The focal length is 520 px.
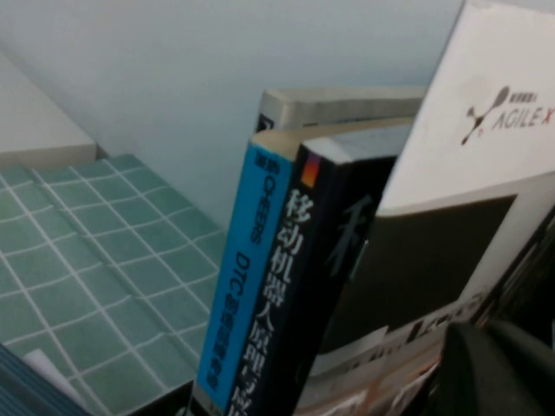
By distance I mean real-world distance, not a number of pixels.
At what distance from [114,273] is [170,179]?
18.9cm

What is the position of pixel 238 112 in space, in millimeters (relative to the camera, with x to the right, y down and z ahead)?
(-35, -110, 563)

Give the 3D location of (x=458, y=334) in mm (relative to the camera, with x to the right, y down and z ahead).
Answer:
(38, 24, 106)

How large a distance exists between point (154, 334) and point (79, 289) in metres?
0.086

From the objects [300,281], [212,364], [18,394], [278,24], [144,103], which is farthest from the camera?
[144,103]

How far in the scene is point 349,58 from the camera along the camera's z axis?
1.519 ft

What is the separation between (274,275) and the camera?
0.552 feet

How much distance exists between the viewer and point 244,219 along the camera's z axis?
17.8 cm

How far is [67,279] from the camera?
19.43 inches

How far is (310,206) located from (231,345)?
0.075 m

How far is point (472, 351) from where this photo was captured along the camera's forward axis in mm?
97

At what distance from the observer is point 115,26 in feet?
2.154

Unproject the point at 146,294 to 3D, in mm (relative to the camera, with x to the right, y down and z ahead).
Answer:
(-119, 77, 502)

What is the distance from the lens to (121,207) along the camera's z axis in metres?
0.614

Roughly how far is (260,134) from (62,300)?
36.5 cm

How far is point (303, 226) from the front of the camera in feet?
0.505

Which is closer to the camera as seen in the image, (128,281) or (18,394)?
(18,394)

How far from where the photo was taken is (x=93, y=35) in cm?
69.3

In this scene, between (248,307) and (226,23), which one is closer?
(248,307)

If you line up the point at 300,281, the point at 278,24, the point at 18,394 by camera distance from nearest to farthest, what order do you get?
the point at 300,281
the point at 18,394
the point at 278,24

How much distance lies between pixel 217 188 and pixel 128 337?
22.4 cm

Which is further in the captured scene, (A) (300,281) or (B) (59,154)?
(B) (59,154)

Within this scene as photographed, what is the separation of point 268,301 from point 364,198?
4.8 centimetres
